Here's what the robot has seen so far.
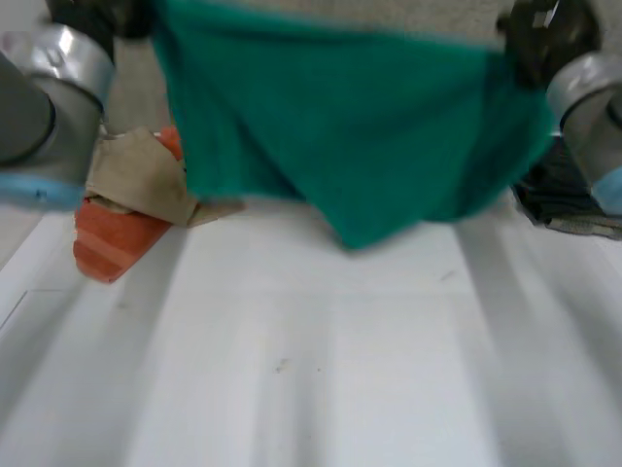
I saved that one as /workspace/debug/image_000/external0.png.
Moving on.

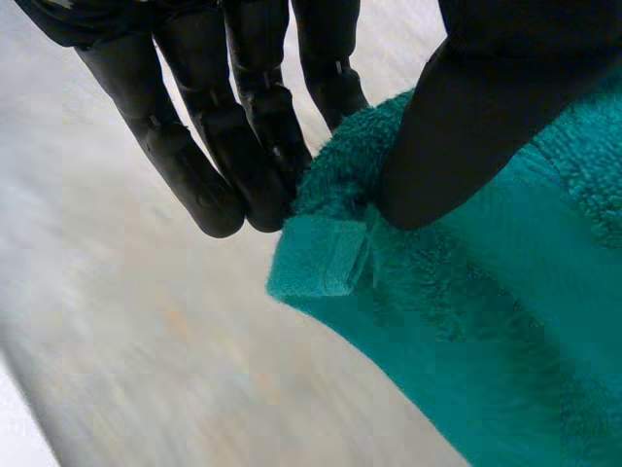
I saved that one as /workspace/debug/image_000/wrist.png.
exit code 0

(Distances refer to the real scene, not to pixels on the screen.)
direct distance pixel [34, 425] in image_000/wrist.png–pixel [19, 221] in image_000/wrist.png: 308 millimetres.
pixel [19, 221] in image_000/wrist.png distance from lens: 600 millimetres.
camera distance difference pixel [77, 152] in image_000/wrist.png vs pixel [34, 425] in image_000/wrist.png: 131 millimetres.
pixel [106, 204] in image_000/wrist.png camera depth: 608 millimetres.
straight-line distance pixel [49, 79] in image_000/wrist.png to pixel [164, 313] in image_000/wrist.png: 494 millimetres.
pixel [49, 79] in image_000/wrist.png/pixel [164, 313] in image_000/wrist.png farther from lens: Pixel [49, 79] in image_000/wrist.png.
